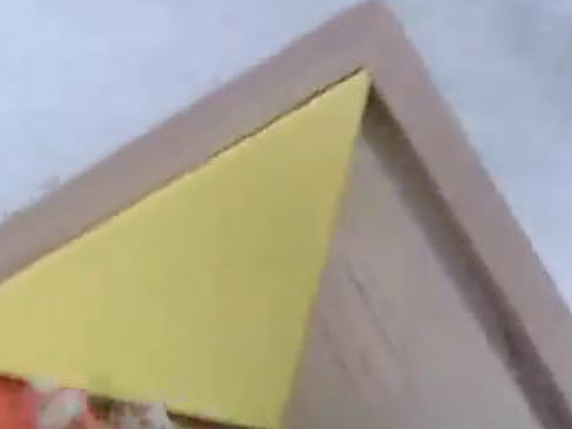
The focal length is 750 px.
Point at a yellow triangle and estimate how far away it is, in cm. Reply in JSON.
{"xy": [177, 305], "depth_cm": 14.1}
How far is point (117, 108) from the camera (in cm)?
14.5
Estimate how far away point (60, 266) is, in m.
0.139
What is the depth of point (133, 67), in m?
0.145
